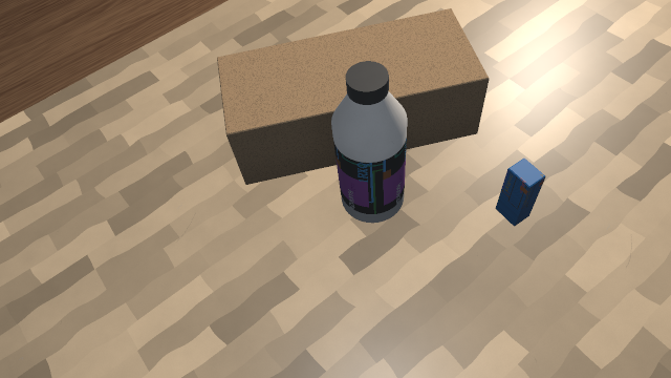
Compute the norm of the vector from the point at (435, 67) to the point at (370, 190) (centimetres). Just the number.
13

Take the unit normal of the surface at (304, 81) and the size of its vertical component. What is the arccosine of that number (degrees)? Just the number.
0

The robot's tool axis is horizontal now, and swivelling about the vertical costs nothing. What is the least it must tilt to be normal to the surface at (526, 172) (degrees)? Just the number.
90

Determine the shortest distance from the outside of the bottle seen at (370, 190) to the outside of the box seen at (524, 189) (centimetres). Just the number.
8

